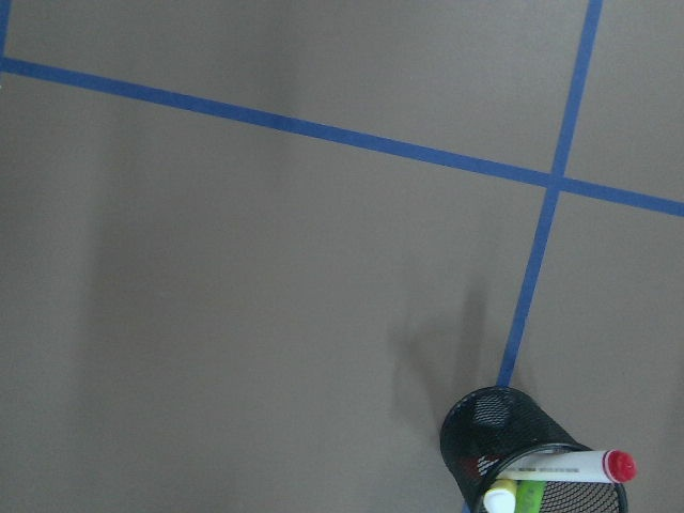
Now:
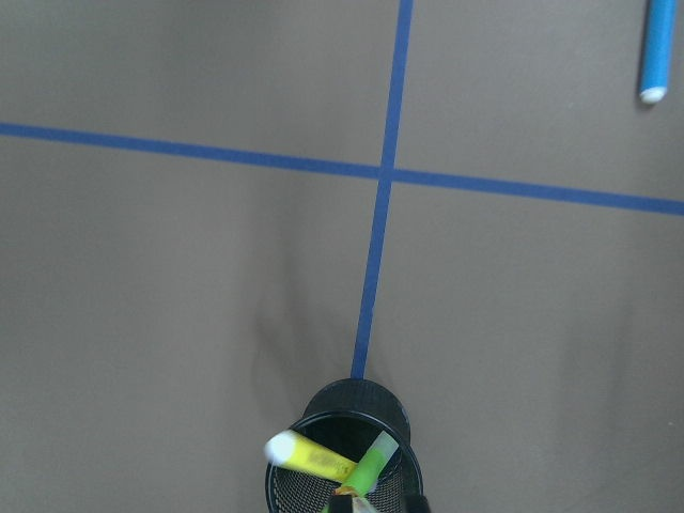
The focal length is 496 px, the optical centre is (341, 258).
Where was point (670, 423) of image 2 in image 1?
out of view
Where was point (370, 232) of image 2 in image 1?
[531, 242]
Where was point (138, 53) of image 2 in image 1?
out of view
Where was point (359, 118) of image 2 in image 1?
[534, 116]
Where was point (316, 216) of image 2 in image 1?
[477, 220]
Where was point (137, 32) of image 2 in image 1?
out of view
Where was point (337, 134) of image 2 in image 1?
[508, 131]
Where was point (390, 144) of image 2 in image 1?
[563, 150]
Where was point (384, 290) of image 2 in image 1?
[539, 303]
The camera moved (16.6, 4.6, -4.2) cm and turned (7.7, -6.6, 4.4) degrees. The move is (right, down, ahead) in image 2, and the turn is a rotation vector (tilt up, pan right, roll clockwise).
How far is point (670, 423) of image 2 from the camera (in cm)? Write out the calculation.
Same point in image 1: out of view, so can't triangulate
Depth by eye ≈ 37.5 cm
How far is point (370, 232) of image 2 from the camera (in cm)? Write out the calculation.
Same point in image 1: (531, 242)
Lens distortion: small
Corrected for the turn = (531, 242) rotated by (-7.7, 6.6, -4.4) degrees = (601, 292)
Parallax in x = 601 − 370 = 231 px
Pixels from centre = 601 − 341 = 260 px
Depth = (focal length × move right − pixels from centre × move ahead) ÷ parallax = (496 × 16.6 − 260 × (-4.2)) ÷ 231 = (8233.6 − (-1092)) ÷ 231 = 9325.6 ÷ 231 = 40.4 cm
